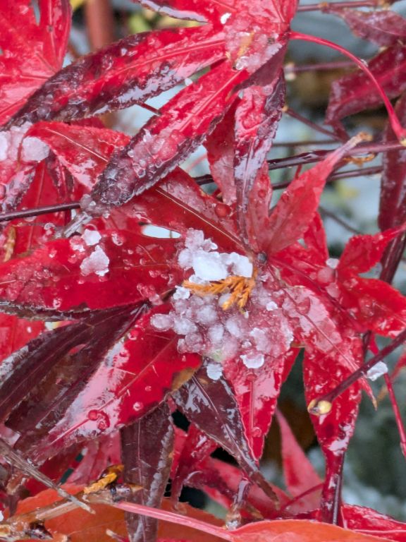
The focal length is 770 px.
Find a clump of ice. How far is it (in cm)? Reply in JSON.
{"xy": [221, 322], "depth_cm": 16.4}
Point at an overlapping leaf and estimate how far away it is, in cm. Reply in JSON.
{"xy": [123, 387], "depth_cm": 15.3}
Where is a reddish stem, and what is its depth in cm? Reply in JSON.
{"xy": [174, 519], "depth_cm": 15.3}
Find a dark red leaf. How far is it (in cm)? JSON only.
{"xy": [122, 75], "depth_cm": 15.4}
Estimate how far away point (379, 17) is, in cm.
19.5
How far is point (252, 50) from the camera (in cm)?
15.1
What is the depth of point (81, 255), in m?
0.152
